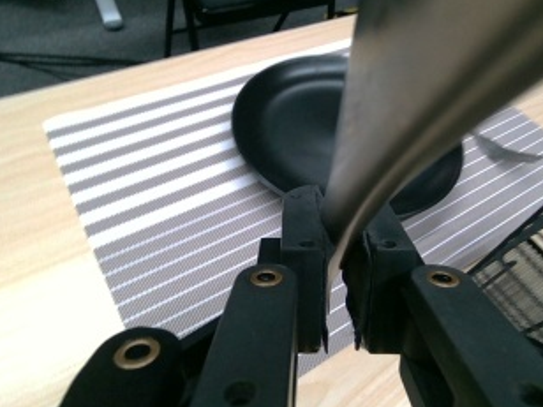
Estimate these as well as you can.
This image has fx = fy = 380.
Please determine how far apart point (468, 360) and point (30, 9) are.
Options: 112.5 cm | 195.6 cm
195.6 cm
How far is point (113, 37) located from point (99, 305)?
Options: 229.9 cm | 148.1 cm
148.1 cm
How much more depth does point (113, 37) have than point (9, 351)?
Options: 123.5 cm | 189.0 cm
123.5 cm
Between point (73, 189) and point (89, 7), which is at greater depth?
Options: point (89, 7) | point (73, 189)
point (89, 7)
